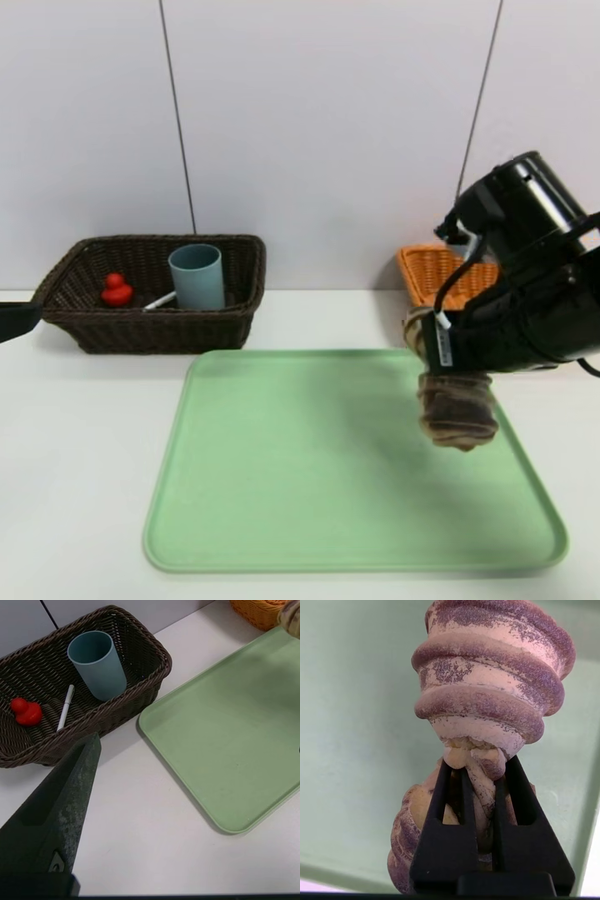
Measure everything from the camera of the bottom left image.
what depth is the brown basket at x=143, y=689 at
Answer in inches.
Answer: around 15.9 inches
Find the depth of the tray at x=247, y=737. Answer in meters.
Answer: around 0.431 meters
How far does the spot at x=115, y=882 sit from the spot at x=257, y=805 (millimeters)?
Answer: around 229 millimeters
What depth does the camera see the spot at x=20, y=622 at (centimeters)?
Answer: around 44.2 centimeters
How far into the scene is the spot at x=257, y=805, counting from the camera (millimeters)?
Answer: around 378 millimeters
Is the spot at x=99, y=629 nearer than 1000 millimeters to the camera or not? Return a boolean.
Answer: true
